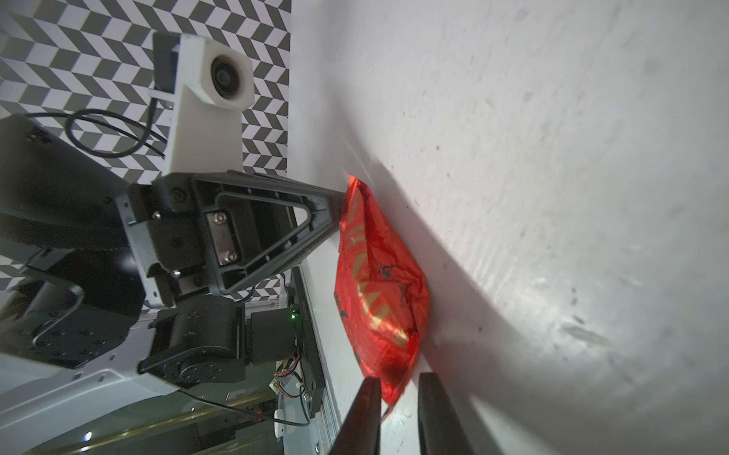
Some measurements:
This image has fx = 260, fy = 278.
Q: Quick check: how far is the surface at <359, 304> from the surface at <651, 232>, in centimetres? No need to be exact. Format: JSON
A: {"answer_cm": 8}
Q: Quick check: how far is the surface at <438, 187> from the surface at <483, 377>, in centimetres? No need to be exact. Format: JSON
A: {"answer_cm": 6}
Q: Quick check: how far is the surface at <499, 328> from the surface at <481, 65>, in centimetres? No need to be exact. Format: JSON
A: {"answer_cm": 7}
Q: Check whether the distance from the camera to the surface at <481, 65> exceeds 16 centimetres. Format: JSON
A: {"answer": false}
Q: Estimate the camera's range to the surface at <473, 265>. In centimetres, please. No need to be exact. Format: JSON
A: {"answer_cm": 8}
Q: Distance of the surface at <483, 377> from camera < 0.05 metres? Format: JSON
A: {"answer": false}
